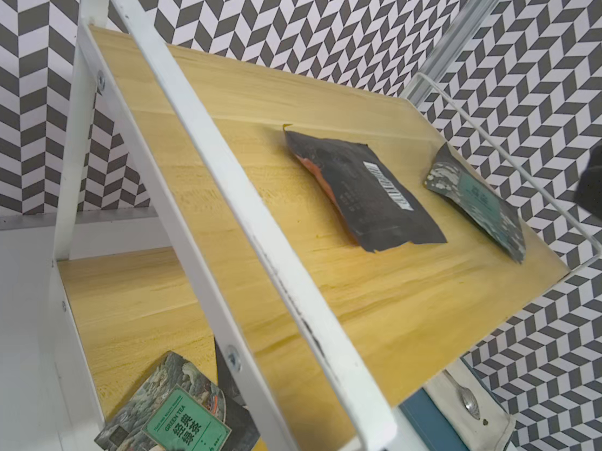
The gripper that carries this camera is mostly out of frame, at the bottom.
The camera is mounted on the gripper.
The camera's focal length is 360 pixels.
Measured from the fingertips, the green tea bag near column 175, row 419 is 16 cm away.
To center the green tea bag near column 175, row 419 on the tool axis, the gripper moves 5 cm left and 12 cm down.
